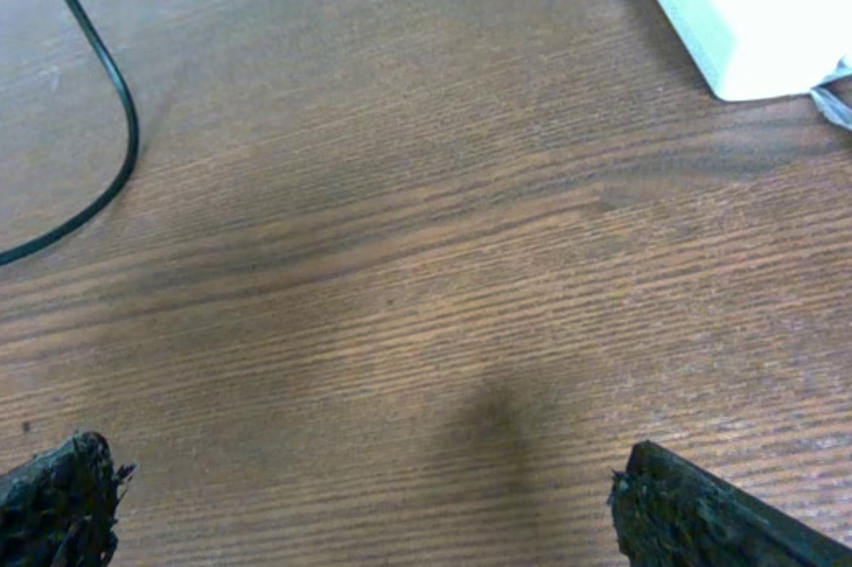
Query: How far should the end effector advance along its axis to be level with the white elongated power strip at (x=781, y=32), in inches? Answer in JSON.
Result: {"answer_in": 3.5}
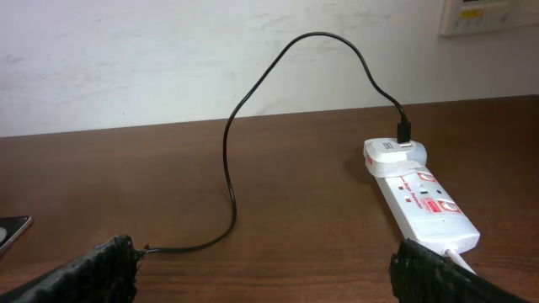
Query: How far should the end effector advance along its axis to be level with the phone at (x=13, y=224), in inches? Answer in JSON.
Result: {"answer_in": 8.7}
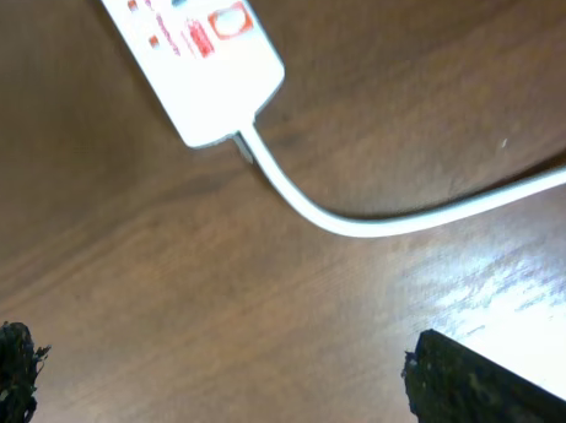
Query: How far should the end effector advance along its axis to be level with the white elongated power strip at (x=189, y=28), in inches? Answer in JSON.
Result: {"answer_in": 6.0}
